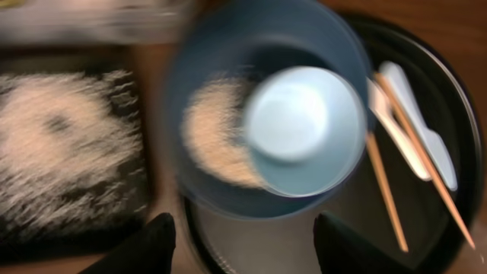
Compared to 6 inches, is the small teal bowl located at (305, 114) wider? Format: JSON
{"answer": false}
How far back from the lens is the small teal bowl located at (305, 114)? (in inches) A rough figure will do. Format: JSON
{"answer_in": 10}
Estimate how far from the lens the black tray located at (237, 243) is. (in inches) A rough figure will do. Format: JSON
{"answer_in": 11}
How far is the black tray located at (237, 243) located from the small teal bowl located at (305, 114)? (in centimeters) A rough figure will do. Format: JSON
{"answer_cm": 17}
